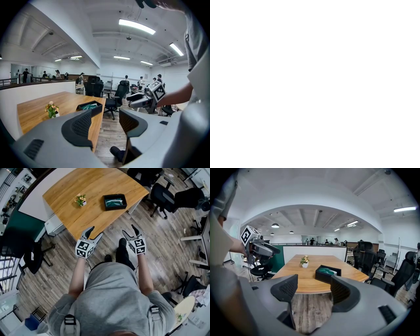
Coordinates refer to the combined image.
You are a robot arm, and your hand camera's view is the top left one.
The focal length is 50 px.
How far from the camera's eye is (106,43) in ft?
9.09

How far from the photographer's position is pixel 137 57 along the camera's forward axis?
3632 millimetres

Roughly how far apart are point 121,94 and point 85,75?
4.26 m

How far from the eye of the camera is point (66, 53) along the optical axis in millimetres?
3714

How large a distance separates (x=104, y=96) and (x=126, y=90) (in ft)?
7.57

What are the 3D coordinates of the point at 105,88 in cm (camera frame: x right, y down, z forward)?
(0.7, 44.1, 486.7)

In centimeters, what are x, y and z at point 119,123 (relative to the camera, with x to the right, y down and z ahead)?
(38.3, 106.2, 110.4)

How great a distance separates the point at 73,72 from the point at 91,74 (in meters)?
2.29

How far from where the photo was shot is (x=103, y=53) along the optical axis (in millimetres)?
3822

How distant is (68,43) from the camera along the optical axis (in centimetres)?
245.5

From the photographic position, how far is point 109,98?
1.66 m

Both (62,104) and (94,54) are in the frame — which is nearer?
(62,104)

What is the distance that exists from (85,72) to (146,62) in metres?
5.54

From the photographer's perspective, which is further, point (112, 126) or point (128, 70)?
point (128, 70)

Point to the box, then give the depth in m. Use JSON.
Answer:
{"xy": [90, 108], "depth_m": 0.420}

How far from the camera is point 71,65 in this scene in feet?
15.78

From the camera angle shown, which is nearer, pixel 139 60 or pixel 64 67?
pixel 139 60

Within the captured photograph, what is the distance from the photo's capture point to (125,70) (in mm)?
4607
